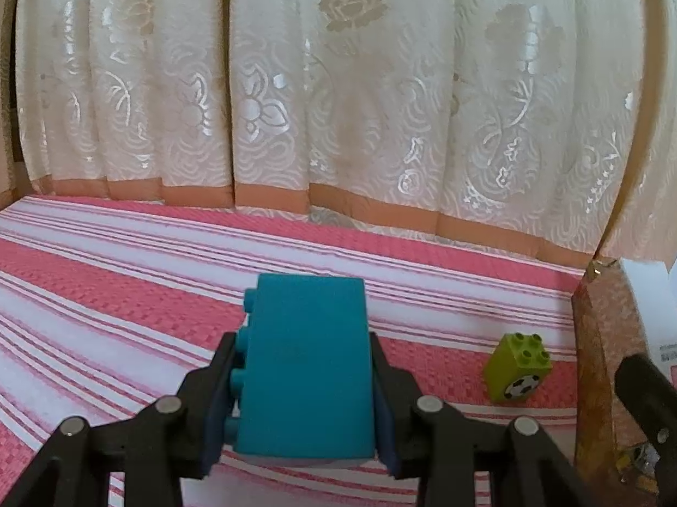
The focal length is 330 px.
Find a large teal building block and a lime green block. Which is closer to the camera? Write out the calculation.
Large teal building block: pixel (303, 388), depth ≈ 9.0 cm
Lime green block: pixel (518, 365), depth ≈ 16.4 cm
Compare the depths: 9.0 < 16.4
Closer to the camera: large teal building block
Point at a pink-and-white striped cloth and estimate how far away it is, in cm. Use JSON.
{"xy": [61, 309], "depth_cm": 22.2}
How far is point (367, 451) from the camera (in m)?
0.079
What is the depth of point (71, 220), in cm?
35.5
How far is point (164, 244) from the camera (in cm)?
32.2
